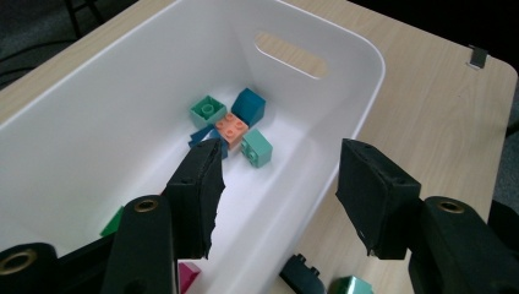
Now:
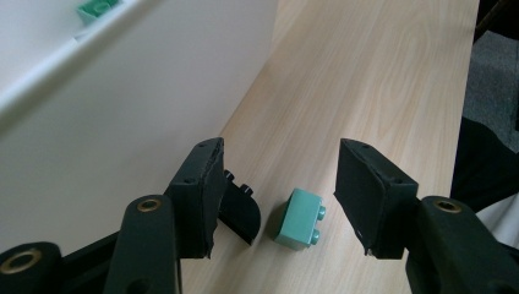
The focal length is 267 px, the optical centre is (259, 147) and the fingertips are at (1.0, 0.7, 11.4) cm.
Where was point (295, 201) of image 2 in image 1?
[352, 284]
